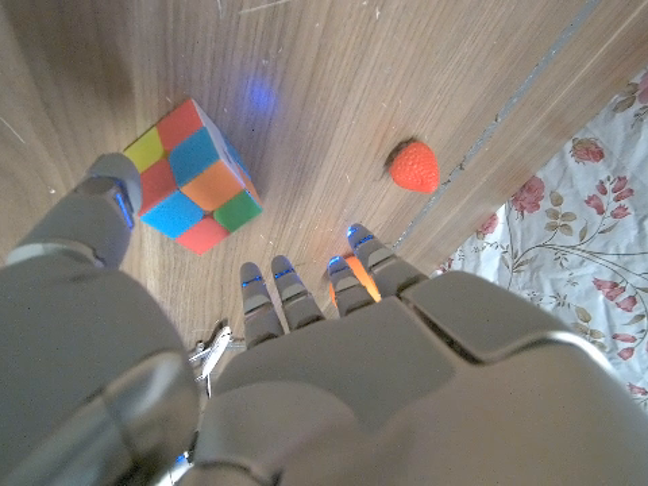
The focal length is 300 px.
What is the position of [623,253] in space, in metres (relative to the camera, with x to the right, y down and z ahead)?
(0.433, 0.014, 0.473)

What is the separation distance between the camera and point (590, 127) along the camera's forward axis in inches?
19.43

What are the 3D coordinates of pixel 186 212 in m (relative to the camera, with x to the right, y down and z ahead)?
(-0.072, -0.014, 0.153)

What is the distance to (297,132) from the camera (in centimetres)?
21.9

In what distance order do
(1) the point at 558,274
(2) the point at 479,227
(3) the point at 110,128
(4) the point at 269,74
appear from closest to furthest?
1. (3) the point at 110,128
2. (4) the point at 269,74
3. (1) the point at 558,274
4. (2) the point at 479,227

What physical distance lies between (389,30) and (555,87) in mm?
272

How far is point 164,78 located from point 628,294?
63.6cm

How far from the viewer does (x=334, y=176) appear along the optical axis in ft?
0.909

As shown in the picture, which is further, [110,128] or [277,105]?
[277,105]

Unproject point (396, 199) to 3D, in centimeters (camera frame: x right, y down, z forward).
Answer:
(8.5, -4.8, 37.0)

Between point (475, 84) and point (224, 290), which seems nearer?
point (475, 84)

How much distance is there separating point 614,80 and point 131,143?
566 millimetres

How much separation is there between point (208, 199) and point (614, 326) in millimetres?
625

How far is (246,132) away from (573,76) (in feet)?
1.242

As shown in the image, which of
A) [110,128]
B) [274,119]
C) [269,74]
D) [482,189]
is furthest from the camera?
[482,189]

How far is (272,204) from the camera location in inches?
10.32

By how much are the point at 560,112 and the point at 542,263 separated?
253mm

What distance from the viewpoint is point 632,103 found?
451 millimetres

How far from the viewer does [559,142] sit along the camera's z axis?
504 mm

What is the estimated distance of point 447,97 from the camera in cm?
27.7

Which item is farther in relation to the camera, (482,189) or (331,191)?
(482,189)

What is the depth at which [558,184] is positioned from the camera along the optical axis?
53.1cm

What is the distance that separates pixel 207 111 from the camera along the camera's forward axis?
0.566 ft
